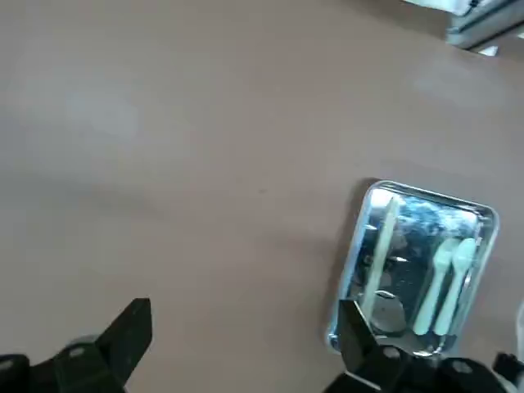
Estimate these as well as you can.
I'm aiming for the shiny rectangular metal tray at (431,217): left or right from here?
right

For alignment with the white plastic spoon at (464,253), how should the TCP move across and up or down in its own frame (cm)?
30.4 to the right / 6.8 down

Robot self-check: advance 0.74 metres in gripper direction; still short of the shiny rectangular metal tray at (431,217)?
No.

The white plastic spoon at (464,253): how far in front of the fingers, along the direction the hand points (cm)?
31.5

